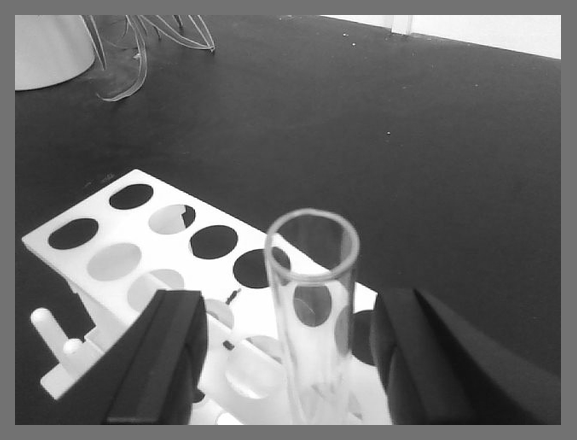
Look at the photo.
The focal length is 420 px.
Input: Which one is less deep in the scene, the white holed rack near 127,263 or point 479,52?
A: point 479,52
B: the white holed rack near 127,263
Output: B
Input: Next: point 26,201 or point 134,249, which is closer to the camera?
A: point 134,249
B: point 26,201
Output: A
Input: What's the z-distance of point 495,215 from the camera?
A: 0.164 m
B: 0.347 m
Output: B
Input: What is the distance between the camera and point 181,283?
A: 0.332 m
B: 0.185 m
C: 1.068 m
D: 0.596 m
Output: B
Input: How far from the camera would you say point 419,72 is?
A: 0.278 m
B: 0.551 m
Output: B
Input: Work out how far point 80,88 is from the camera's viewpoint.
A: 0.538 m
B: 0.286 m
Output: A
